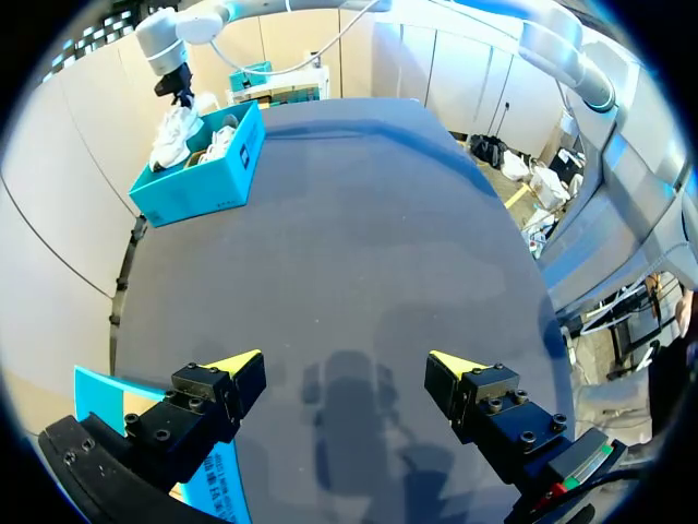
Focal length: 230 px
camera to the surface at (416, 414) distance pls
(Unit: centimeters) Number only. 27.5
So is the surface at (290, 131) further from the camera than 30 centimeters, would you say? Yes.
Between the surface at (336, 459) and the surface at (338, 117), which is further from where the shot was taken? surface at (338, 117)
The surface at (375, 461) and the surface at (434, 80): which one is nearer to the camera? surface at (375, 461)
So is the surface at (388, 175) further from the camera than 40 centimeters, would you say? Yes.
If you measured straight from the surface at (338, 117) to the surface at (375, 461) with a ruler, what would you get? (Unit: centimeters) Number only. 94.4
